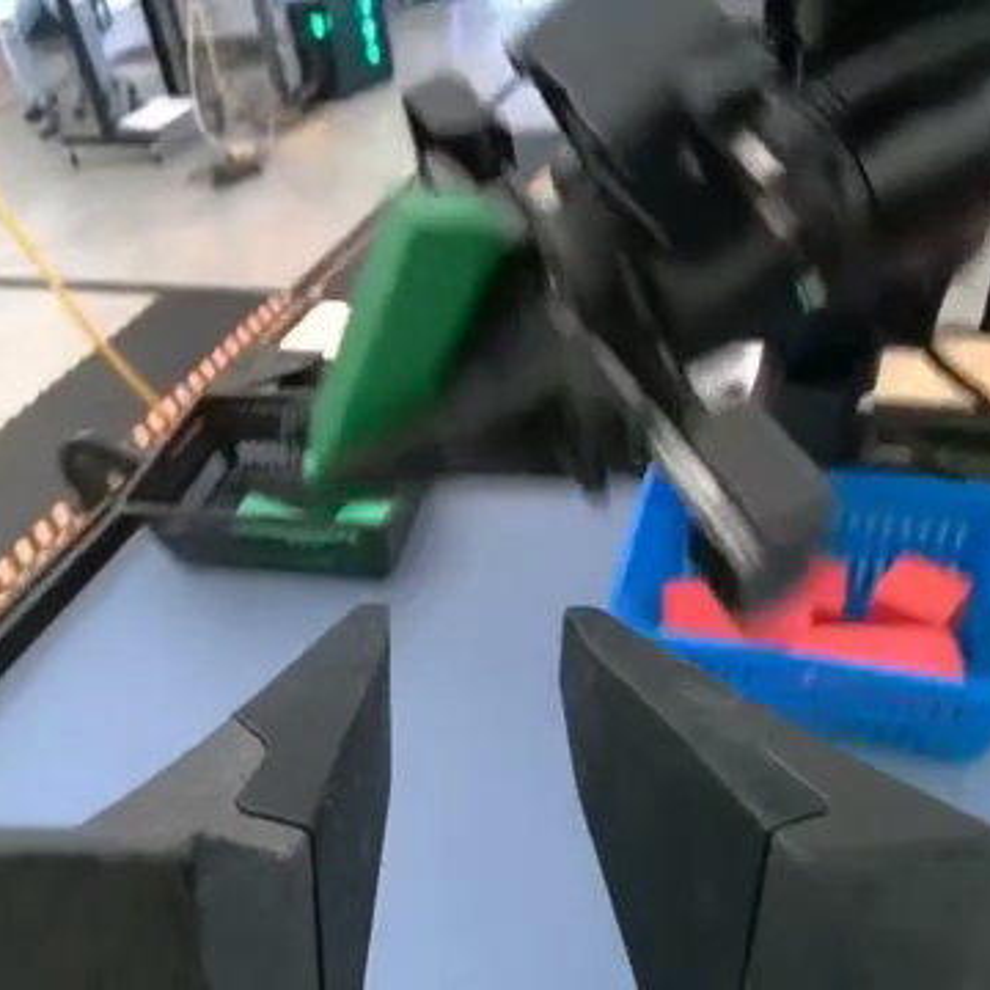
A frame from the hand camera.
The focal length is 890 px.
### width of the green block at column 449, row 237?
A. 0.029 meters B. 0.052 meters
A.

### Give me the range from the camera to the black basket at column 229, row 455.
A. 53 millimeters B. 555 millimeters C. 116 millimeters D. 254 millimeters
B.

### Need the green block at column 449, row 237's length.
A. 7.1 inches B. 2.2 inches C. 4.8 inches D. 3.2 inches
D.

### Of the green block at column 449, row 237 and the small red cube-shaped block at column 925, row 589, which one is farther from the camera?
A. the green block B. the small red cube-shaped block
B.

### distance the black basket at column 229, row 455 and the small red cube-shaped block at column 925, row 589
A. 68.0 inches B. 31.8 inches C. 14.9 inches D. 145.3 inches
C.

